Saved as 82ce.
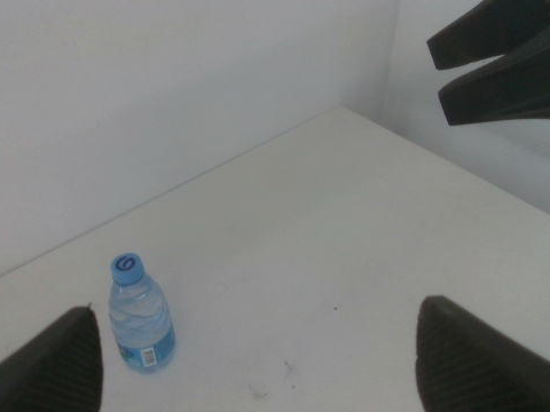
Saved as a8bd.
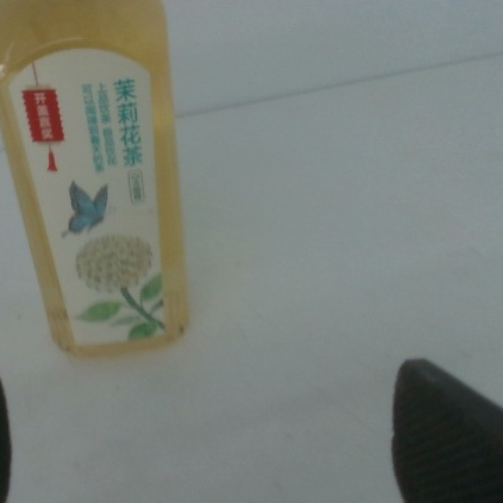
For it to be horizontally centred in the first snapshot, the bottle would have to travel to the right.
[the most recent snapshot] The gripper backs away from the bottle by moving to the right.
